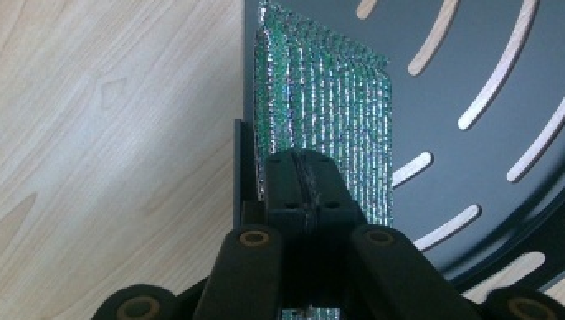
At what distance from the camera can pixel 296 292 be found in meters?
0.08

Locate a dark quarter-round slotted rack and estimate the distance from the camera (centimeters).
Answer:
[491,78], 19.9 centimeters

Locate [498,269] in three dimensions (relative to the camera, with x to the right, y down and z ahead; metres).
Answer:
(0.115, 0.059, 0.196)

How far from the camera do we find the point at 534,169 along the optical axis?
20.2cm

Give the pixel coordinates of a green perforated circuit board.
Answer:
(326, 112)

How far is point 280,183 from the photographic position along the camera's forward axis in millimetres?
93

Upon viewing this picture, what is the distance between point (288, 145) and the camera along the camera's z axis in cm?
12.4

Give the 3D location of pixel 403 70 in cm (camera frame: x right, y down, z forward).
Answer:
(6.5, -4.8, 19.7)

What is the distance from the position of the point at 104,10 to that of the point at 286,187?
0.17 meters

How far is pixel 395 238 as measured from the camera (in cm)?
7.5

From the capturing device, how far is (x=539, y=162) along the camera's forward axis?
0.20 metres

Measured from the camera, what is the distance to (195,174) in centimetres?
19.9

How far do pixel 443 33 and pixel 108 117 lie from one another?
0.615 ft

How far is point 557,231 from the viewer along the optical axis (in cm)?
18.9

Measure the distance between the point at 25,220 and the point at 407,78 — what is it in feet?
0.75

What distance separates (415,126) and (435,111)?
0.043 feet
